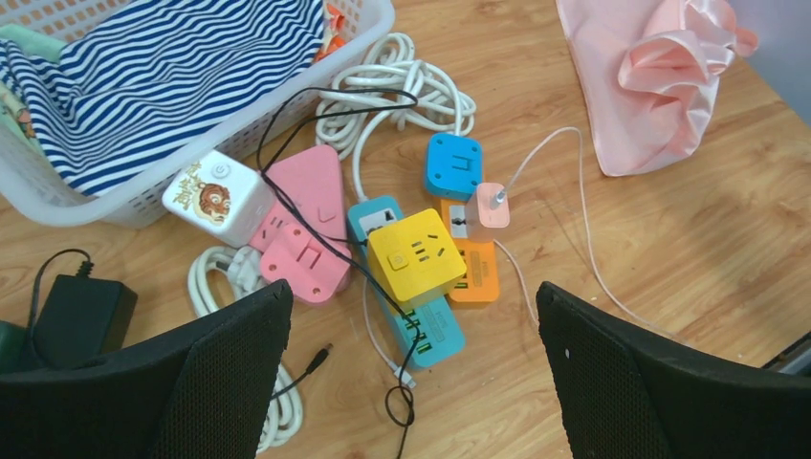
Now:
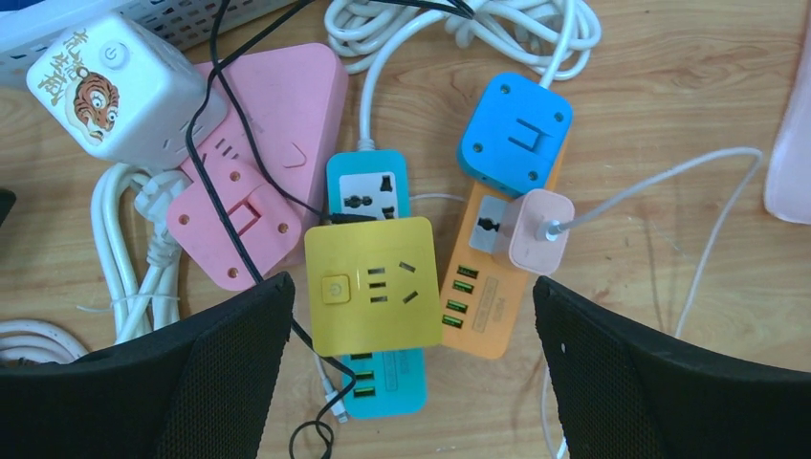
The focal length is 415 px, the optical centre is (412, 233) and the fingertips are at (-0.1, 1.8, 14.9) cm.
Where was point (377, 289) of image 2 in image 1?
[420, 253]
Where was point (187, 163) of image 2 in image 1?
[255, 237]
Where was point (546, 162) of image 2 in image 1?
[477, 174]
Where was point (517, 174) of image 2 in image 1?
[465, 184]
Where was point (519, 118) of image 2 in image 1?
[453, 154]
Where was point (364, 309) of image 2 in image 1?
[418, 266]
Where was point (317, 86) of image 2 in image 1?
[328, 168]
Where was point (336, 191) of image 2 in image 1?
[359, 228]
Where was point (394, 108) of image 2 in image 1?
[369, 177]
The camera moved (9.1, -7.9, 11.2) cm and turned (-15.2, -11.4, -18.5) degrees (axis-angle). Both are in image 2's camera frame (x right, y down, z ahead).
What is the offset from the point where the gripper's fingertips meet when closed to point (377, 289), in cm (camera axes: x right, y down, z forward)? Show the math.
Match in image 1: (420, 253)
Lens distortion: small
Corrected for the turn = (420, 253) rotated by (15.2, 11.4, 18.5) degrees = (515, 158)
Shift in x = 515 - 377 = 138 px
Pixels from centre = 515 - 412 = 103 px
Depth = (focal length * move right - pixels from centre * move ahead) / shift = (415 * 9.1 - 103 * 11.2) / 138 = (3776.5 - 1153.6) / 138 = 2622.9 / 138 = 19.0 cm
Right of the camera = (x - centre x) * depth / focal length = (377 - 412) * 19.0 / 415 = -1.6 cm
Down from the camera = (y - centre y) * depth / focal length = (289 - 233) * 19.0 / 415 = 2.6 cm
Offset = (right, down, depth) - fingertips = (-1.6, 2.6, 19.0) - (-0.1, 1.8, 14.9) = (-1.5, 0.8, 4.1) cm
Is that point where the fingertips would close? no
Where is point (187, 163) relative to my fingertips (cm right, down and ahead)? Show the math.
Match in image 1: (255, 237)
Lens distortion: small
Corrected for the turn = (255, 237) rotated by (15.2, 11.4, 18.5) degrees = (362, 91)
Shift in x = 362 - 187 = 175 px
Pixels from centre = 362 - 412 = -50 px
Depth = (focal length * move right - pixels from centre * move ahead) / shift = (415 * 9.1 - (-50) * 11.2) / 175 = (3776.5 - (-560)) / 175 = 4336.5 / 175 = 24.8 cm
Right of the camera ≈ -13.6 cm
Down from the camera ≈ -4.3 cm
Offset = (right, down, depth) - fingertips = (-13.6, -4.3, 24.8) - (-0.1, 1.8, 14.9) = (-13.5, -6.1, 9.9) cm
Is that point where the fingertips would close? no
